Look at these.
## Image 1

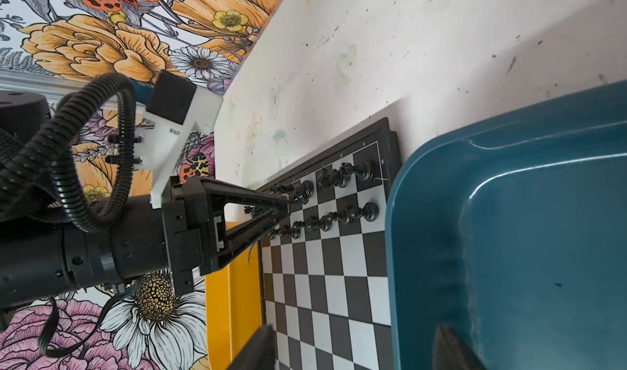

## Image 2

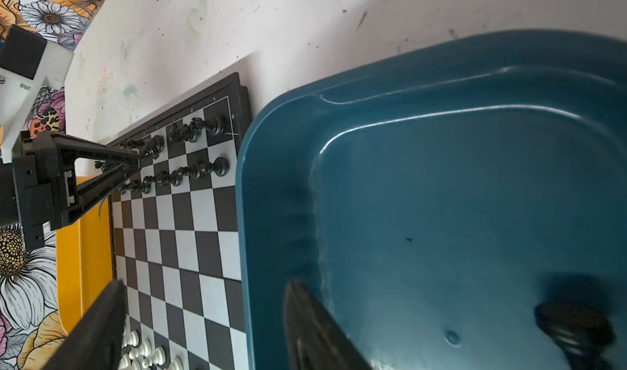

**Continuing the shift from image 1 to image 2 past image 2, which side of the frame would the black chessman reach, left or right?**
left

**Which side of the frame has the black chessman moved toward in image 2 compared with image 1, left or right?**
left

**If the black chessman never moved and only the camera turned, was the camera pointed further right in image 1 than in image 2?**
no

